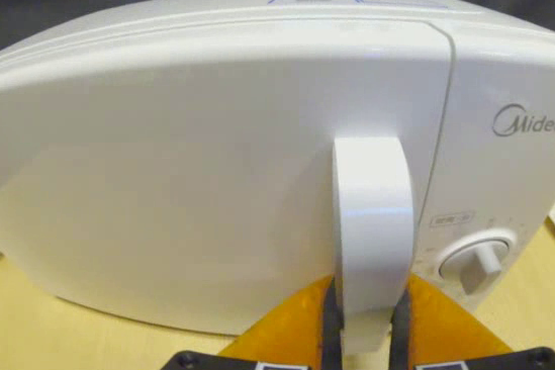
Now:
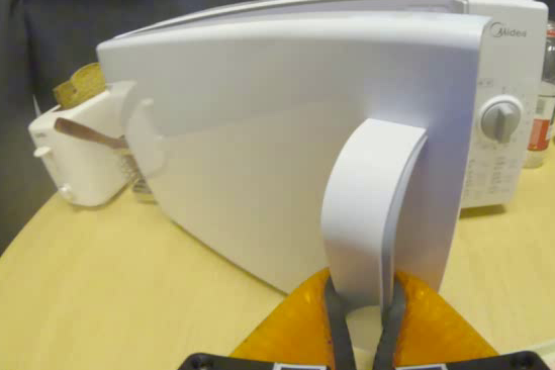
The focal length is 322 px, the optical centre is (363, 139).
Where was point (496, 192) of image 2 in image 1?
hidden
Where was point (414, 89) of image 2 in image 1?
moved
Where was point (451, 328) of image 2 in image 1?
on the gripper
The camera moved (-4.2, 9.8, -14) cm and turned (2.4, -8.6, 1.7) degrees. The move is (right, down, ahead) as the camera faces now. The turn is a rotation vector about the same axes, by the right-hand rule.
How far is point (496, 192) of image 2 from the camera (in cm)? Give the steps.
Same point in image 1: hidden, so can't triangulate
Estimated depth ≈ 33.5 cm
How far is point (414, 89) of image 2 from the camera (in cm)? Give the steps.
Same point in image 1: it moved, so can't triangulate
Estimated depth ≈ 9.7 cm
